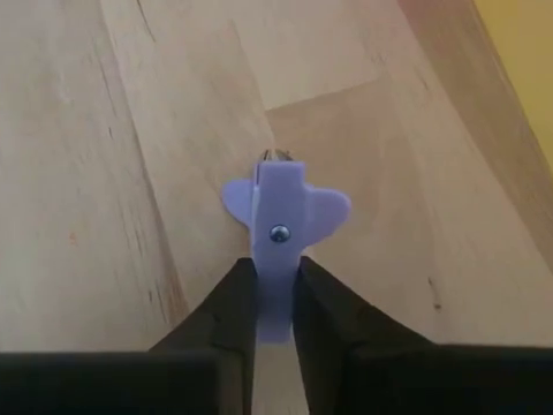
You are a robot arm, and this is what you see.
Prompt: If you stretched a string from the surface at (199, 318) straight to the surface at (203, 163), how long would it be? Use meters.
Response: 0.073 m

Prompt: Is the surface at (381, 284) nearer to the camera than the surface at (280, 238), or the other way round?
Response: The surface at (280, 238)

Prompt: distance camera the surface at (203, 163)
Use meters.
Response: 0.129 m

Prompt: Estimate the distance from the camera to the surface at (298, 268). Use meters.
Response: 0.099 m

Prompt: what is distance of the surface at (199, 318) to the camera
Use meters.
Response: 0.067 m

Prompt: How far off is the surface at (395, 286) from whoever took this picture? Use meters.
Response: 0.130 m

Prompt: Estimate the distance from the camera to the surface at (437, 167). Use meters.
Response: 0.141 m

